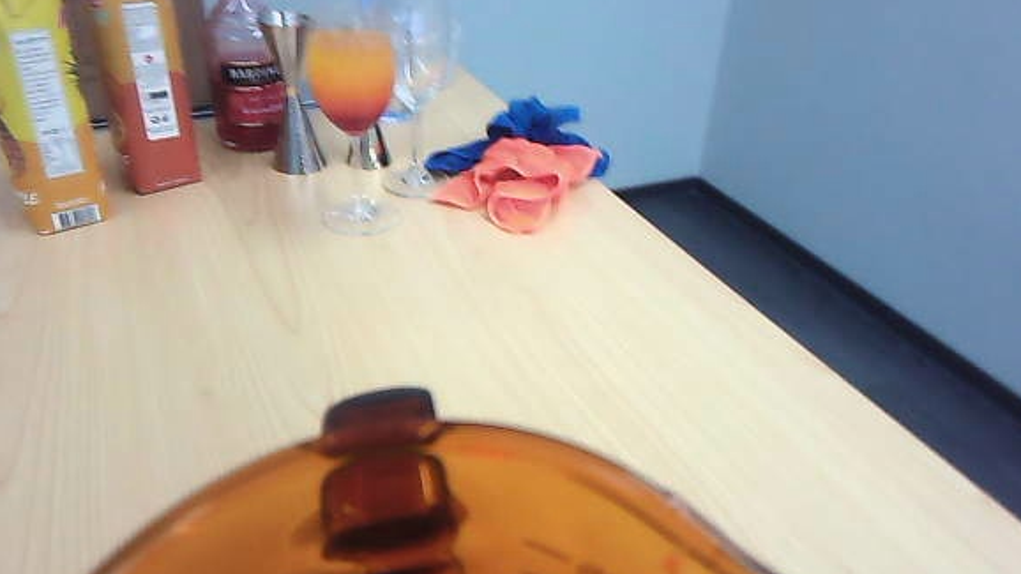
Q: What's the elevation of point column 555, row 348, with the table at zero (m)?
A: ~0.000 m
